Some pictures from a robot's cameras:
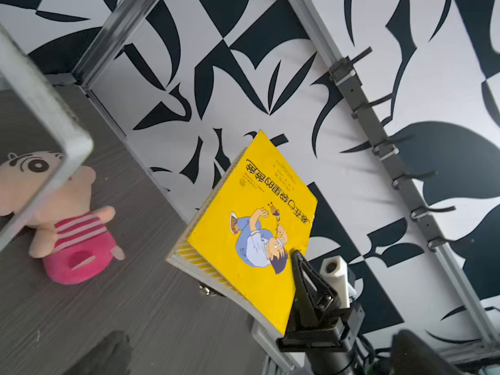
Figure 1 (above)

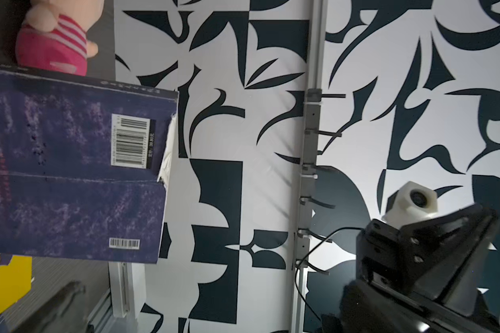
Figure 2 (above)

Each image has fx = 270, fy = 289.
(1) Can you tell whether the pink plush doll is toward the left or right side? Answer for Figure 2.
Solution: left
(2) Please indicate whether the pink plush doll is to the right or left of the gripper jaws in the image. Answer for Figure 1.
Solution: left
